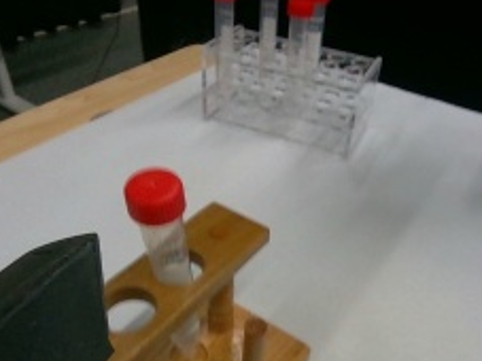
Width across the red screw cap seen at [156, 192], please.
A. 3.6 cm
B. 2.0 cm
B. 2.0 cm
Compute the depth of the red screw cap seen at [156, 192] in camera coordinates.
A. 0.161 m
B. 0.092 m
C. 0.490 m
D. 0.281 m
A. 0.161 m
